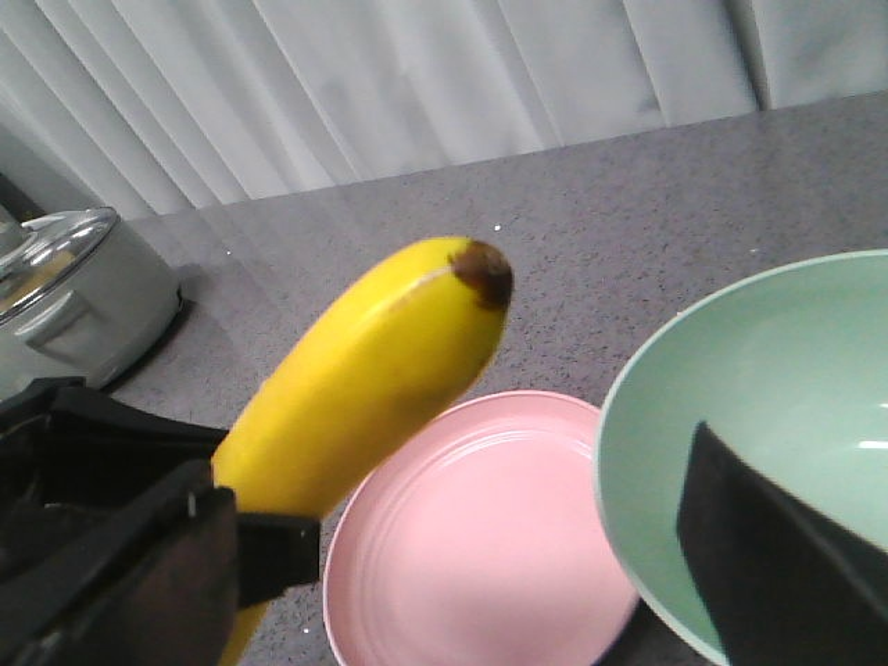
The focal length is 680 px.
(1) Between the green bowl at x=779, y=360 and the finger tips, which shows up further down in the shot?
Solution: the finger tips
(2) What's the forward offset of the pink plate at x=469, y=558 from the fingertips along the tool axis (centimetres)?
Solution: 22.5 centimeters
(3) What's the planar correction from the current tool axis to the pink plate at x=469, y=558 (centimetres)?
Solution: right: 1.3 centimeters, then down: 19.9 centimeters
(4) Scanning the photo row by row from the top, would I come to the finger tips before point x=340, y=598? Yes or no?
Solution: yes
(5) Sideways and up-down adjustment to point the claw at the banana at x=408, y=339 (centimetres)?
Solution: left: 1.0 centimeters, then up: 1.5 centimeters
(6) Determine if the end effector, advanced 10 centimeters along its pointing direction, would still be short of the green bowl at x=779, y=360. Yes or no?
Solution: yes
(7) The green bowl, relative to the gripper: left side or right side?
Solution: right
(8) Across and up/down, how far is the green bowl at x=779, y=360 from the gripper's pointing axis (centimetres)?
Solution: right: 16.1 centimeters, then down: 6.7 centimeters
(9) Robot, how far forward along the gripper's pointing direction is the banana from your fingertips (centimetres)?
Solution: 3.8 centimeters
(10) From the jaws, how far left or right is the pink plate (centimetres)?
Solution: right: 1.3 centimeters
